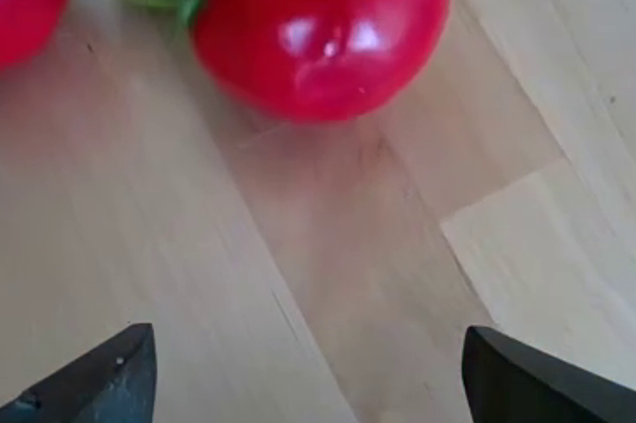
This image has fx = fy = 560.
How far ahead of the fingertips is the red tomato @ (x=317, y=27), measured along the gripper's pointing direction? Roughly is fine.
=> Moving straight along its axis, the tool tip reaches the level of the red tomato @ (x=317, y=27) after 4 centimeters.
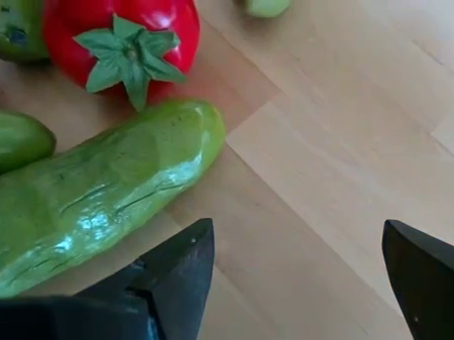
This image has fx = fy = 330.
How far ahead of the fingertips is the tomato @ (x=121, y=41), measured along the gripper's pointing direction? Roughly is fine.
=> Moving straight along its axis, the tool tip reaches the level of the tomato @ (x=121, y=41) after 6 centimeters.
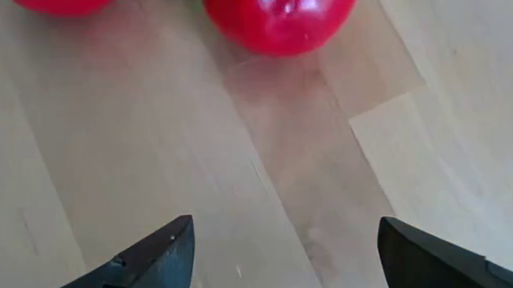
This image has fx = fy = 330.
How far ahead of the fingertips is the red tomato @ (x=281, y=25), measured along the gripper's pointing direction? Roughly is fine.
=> Moving straight along its axis, the tool tip reaches the level of the red tomato @ (x=281, y=25) after 5 centimeters.
